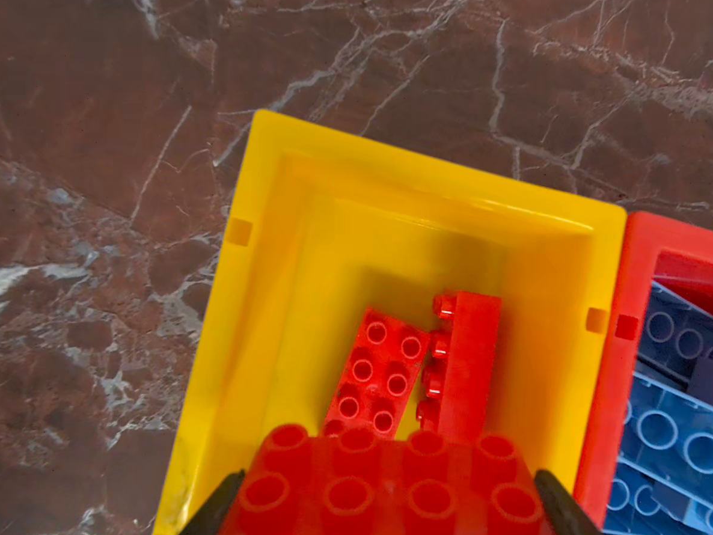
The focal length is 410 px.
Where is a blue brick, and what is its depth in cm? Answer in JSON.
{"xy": [686, 444], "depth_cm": 15.1}
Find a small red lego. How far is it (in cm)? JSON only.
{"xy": [458, 374], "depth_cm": 17.4}
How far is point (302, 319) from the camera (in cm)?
19.6
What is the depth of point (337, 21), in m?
0.199
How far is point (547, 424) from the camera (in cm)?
13.3
